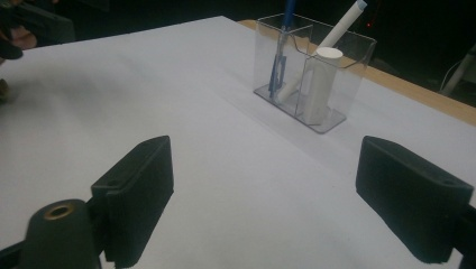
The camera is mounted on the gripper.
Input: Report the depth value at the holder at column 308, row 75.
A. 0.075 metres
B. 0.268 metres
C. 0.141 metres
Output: B. 0.268 metres
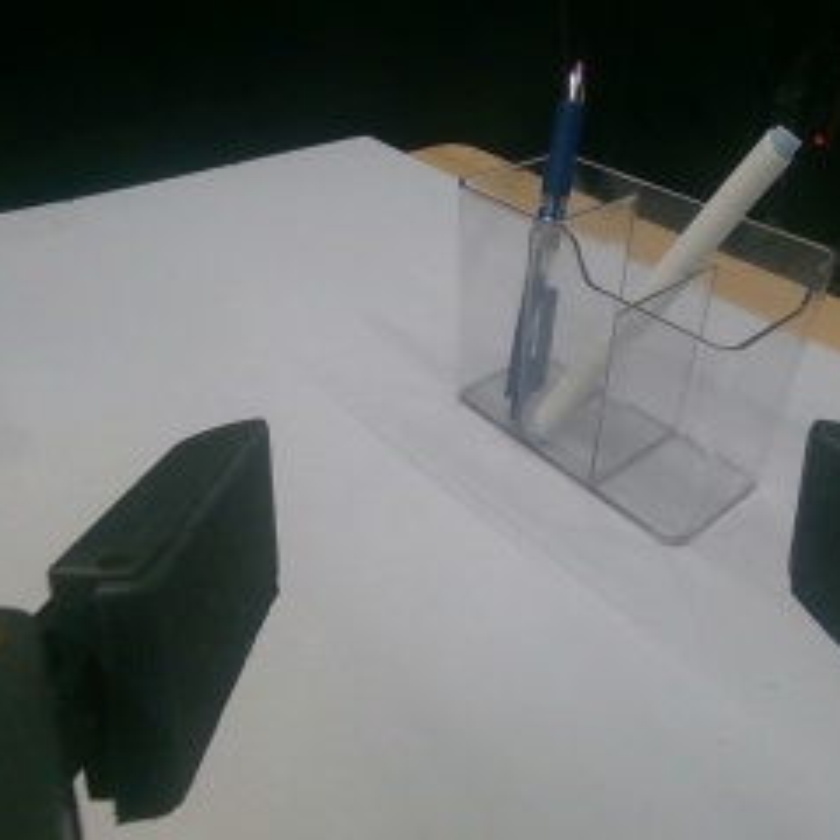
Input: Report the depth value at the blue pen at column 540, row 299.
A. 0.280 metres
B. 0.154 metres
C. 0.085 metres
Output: A. 0.280 metres
